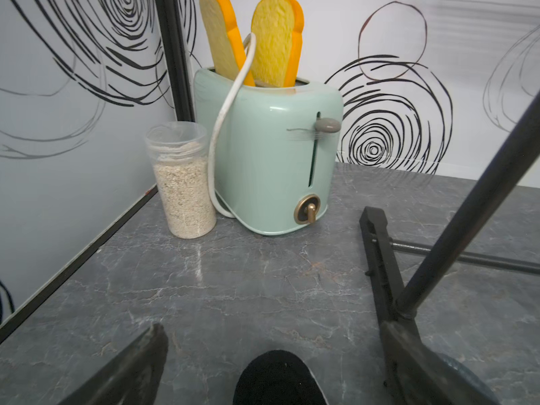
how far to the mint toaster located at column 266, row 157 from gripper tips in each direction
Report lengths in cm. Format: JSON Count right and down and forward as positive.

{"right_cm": -0.6, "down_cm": -2.6, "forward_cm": 15.9}

